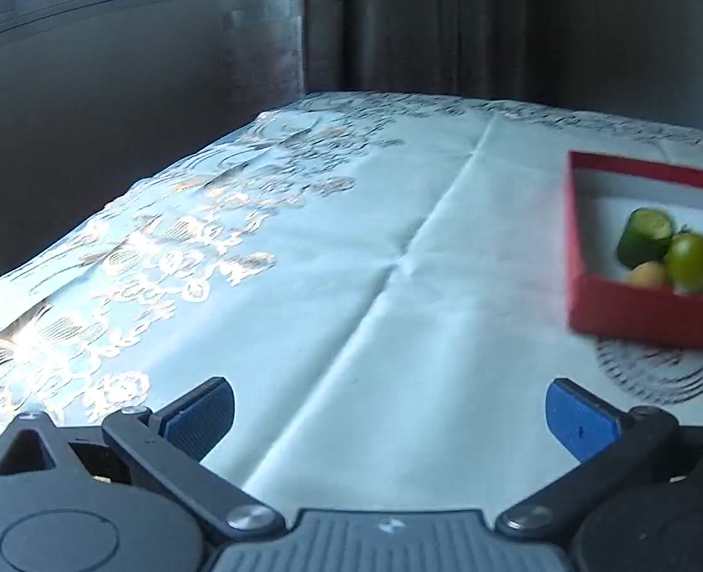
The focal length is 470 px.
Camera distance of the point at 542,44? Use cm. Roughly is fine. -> 110 centimetres
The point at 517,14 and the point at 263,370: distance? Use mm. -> 1143 millimetres
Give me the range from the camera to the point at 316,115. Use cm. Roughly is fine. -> 55 centimetres
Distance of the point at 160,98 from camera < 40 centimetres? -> No
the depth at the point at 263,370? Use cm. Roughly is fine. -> 21 centimetres
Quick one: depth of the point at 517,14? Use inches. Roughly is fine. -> 39 inches
